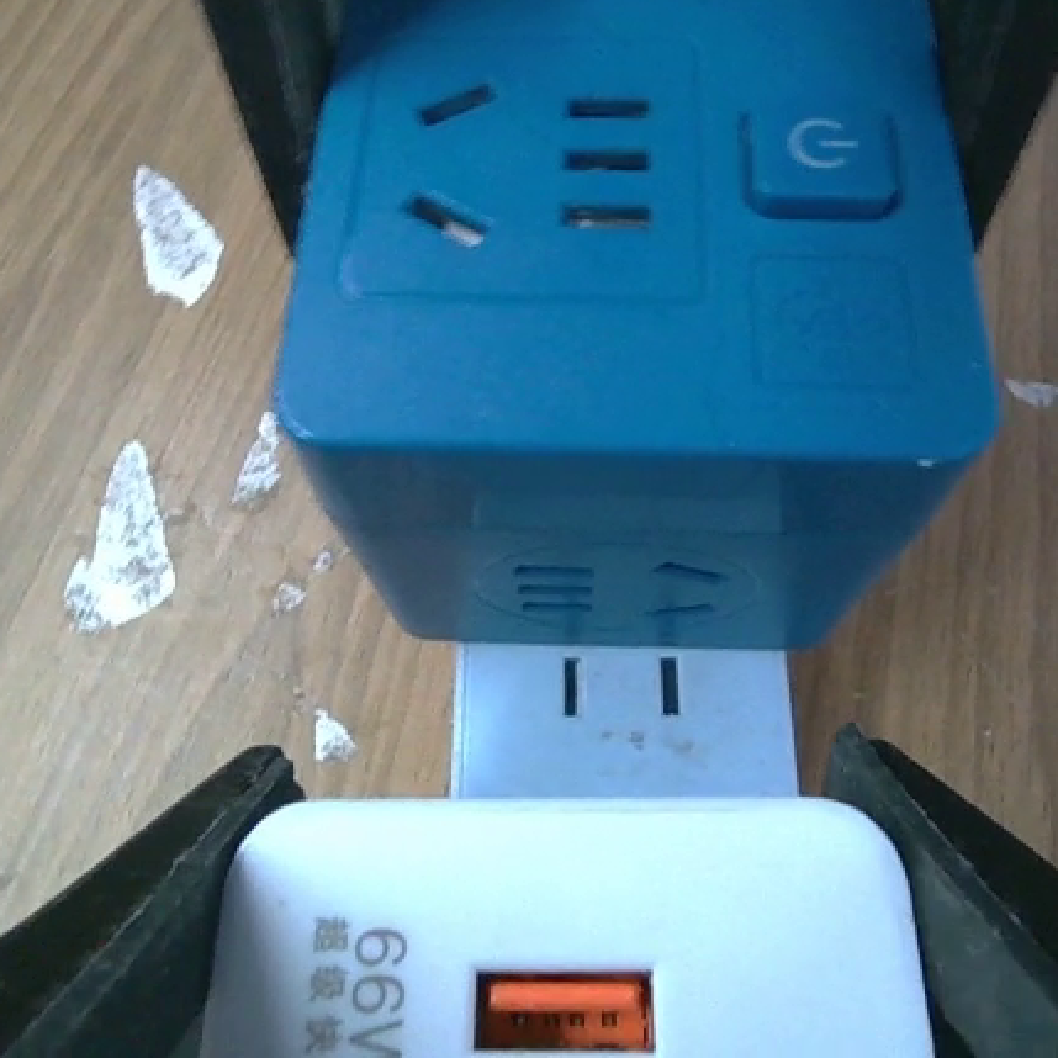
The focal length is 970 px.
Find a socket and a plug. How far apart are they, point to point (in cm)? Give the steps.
Socket: pixel (622, 198), depth: about 8.5 cm
Plug: pixel (561, 896), depth: about 7.0 cm
Offset in the image plane: about 5.5 cm
Depth offset = 8.5 - 7.0 = 1.5 cm
Straight-line distance = sqrt(offset in the image plane^2 + depth offset^2) = sqrt(5.5^2 + 1.5^2) = 5.7 cm
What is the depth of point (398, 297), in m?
0.081
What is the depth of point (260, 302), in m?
0.185
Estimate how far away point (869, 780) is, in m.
0.081
